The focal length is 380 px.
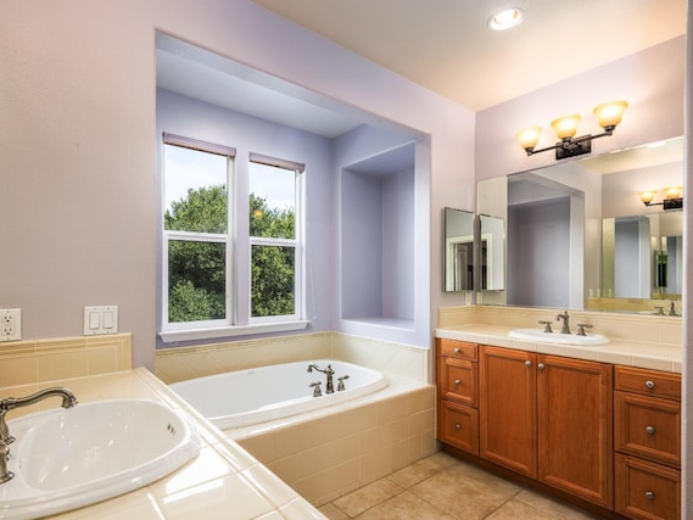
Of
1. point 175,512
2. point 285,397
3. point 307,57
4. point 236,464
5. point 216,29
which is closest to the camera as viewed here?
point 175,512

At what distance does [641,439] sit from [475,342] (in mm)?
960

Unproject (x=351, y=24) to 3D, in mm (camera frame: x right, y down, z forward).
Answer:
(27, -1310, 2102)

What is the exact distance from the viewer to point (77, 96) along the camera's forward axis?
1473 mm

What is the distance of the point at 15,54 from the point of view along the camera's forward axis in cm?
136

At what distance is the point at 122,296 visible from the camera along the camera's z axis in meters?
1.56

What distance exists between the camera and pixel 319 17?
6.69 feet

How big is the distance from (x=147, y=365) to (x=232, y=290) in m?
1.53

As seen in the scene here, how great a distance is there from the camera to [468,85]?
273 cm

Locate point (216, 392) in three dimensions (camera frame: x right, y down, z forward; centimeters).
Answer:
(-96, 98, 277)

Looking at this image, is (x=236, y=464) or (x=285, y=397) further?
(x=285, y=397)

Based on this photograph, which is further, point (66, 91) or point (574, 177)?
point (574, 177)

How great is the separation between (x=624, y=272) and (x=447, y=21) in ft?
6.11

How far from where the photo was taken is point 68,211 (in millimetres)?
1451

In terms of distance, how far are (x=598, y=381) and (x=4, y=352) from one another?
2637 millimetres

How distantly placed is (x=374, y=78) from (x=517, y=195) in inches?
54.7

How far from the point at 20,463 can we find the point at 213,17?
1899 mm

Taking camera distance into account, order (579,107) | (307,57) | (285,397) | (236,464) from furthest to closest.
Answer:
(285,397)
(579,107)
(307,57)
(236,464)

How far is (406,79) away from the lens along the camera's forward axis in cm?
267

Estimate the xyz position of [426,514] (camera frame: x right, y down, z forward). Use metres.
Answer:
(0.43, 1.36, 2.02)

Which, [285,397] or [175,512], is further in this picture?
[285,397]

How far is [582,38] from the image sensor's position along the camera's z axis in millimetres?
2173

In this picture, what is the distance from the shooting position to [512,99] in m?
2.90
